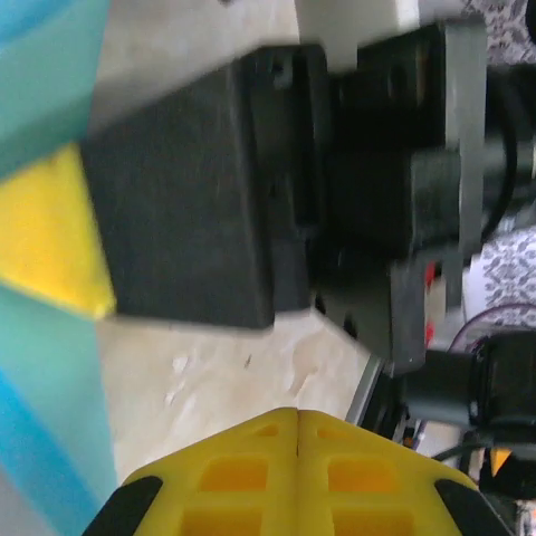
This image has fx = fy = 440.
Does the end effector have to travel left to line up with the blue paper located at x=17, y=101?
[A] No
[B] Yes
[B]
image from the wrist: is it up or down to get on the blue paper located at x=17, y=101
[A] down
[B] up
[B]
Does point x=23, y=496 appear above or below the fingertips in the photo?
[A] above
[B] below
[B]
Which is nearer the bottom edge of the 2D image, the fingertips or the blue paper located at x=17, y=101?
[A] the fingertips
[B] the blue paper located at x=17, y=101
[A]
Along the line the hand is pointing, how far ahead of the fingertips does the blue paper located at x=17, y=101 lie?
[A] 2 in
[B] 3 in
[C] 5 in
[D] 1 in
[A]
